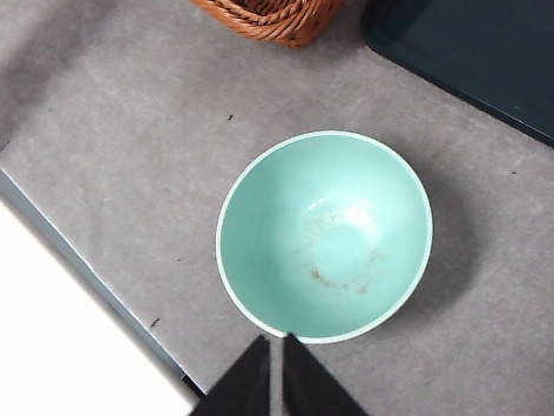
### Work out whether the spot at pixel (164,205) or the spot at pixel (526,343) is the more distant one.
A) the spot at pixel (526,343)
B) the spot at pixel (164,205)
B

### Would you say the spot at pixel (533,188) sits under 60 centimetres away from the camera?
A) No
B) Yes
B

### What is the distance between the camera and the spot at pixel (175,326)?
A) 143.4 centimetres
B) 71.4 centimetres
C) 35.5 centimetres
C

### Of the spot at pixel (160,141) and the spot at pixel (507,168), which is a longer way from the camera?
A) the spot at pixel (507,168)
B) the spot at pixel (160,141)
B

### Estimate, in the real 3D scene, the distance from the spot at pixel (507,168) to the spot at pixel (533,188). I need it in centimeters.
1.9 centimetres

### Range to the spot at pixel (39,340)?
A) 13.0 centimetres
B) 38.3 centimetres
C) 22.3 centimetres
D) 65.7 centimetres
B

